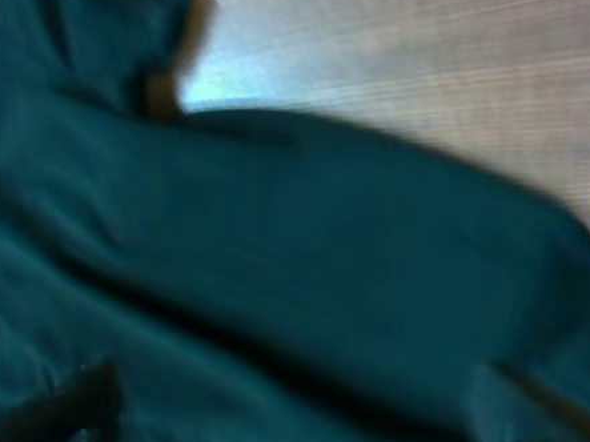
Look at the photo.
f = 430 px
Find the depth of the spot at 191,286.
Depth: 260 mm.

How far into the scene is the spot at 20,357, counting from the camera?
Somewhere near 371 mm.

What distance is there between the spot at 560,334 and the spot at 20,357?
Just about 401 mm.

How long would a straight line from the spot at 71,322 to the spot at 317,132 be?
Looks like 243 mm.

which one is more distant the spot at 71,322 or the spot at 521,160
It would be the spot at 71,322.

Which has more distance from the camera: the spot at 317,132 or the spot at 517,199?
The spot at 317,132 is farther.

